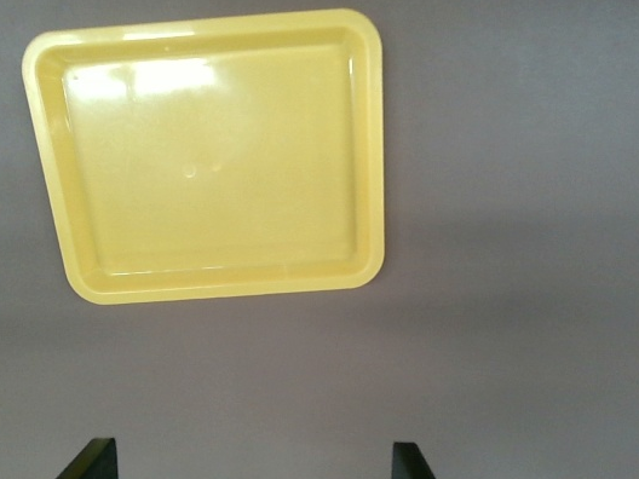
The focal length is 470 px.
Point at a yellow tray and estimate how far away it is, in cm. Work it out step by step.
Location: (216, 157)
Edges: (42, 170), (382, 146)
Apparent span = sqrt((382 - 42)^2 + (170 - 146)^2) = 341 px
Real span: about 33.8 cm
Depth = focal length * real span / apparent span = 470 * 33.8 / 341 = 46.6 cm
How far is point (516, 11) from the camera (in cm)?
44.2
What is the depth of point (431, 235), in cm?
50.6
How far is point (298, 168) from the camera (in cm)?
48.6
